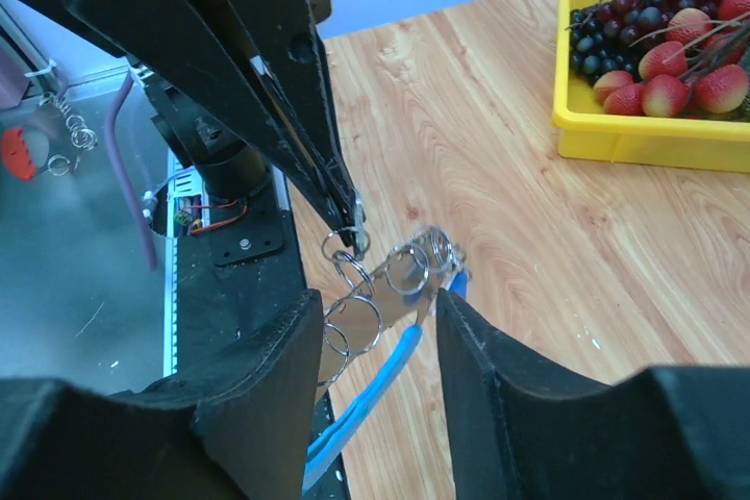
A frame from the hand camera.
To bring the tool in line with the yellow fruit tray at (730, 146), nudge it right.
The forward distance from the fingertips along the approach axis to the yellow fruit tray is 24cm.
